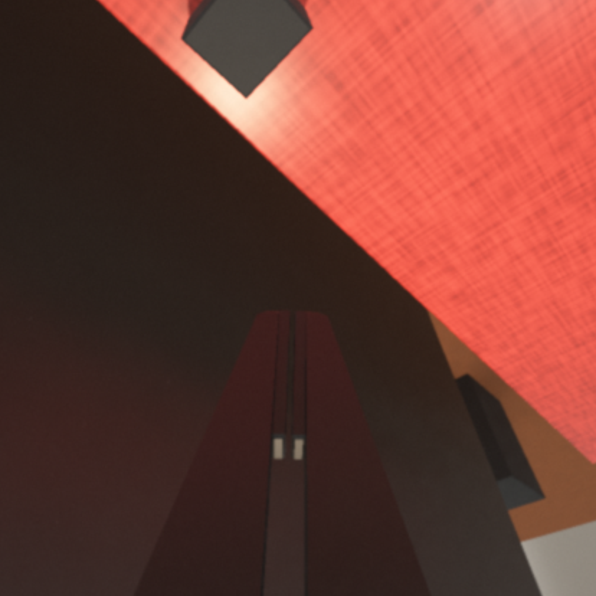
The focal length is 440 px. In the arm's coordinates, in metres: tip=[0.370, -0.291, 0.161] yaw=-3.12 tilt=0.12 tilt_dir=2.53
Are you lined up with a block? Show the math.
Block: pixel (246, 23)
Where the gripper would land: (267, 60)
Gap right in the picture ≈ -0.009 m
Gap up in the picture ≈ 0.015 m
Picture right, in the arm's axes = (cos(yaw), sin(yaw)) = (cos(-3.12), sin(-3.12)) = (-1.000, -0.022)
Picture up, in the arm's axes = (-sin(yaw), cos(yaw)) = (0.022, -1.000)
Move = gap right × picture right + gap up × picture up = -0.009 × (-1.000, -0.022) + 0.015 × (0.022, -1.000) = (0.009, -0.015) m
New position = tip + move = (0.370, -0.291) + (0.009, -0.015) = (0.379, -0.306) m
Distance to move = √(0.009² + (-0.015)²) = 0.017 m
Lined up (within 0.02 m)? 0.017 < 0.02, so yes
